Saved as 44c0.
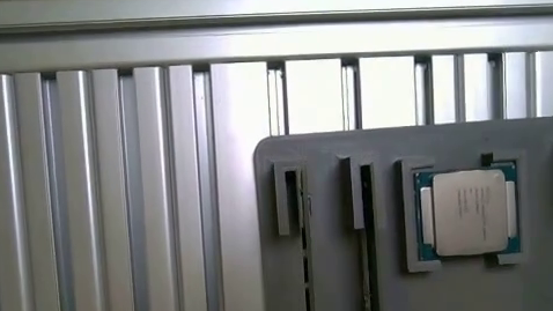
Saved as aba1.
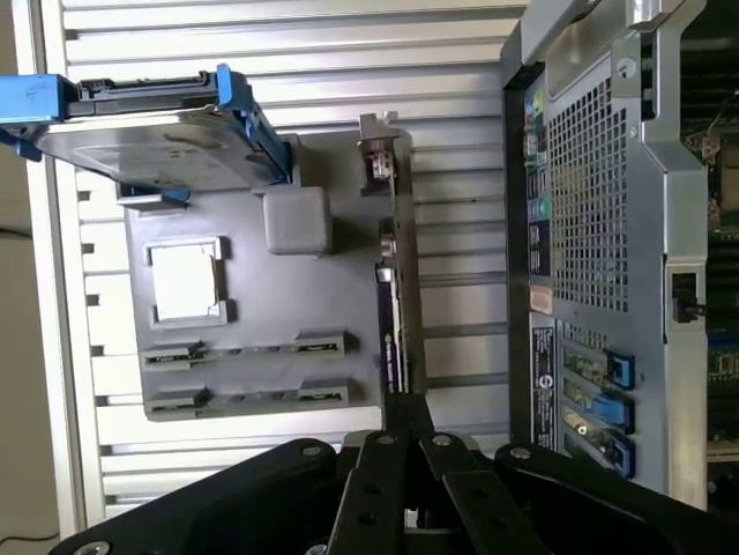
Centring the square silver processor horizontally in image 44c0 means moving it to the left.
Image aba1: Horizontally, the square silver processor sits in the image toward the left.
